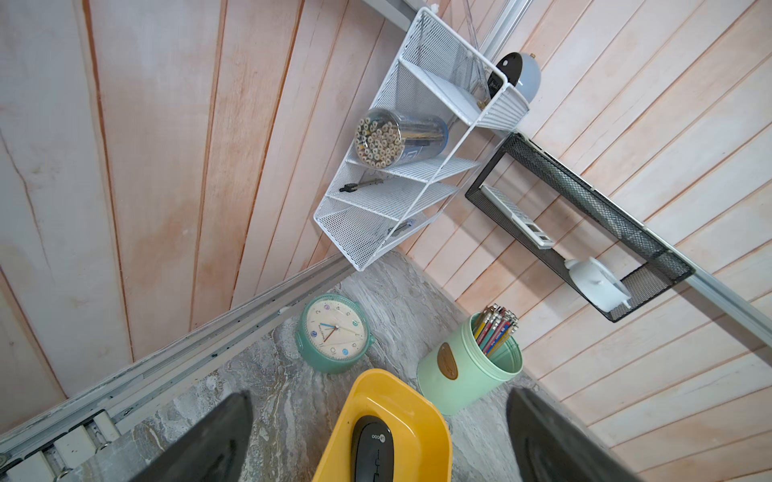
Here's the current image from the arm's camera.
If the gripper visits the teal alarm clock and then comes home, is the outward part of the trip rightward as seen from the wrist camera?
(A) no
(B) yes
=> A
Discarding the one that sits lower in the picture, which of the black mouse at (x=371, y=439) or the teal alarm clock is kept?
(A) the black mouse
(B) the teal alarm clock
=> B
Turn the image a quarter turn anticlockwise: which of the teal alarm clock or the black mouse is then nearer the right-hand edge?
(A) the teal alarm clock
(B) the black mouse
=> B
